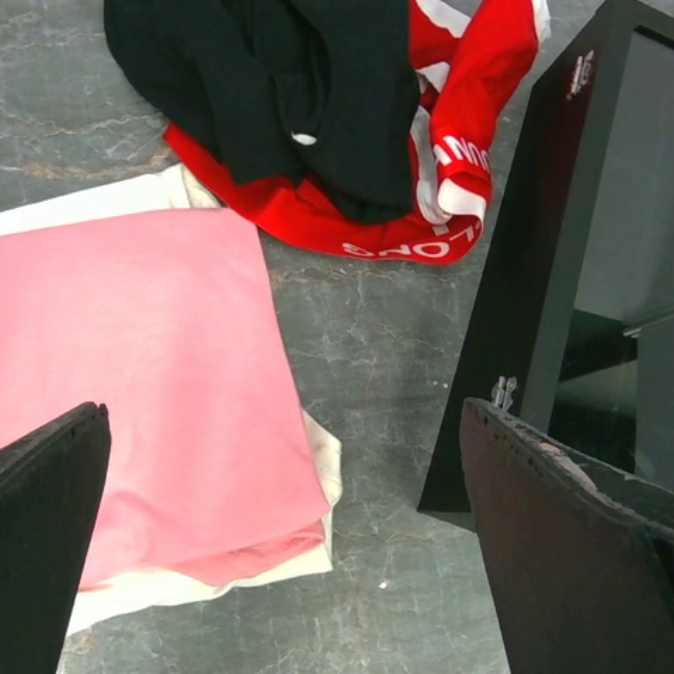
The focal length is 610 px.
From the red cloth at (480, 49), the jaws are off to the left as seen in the photo.
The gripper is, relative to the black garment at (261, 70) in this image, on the right.
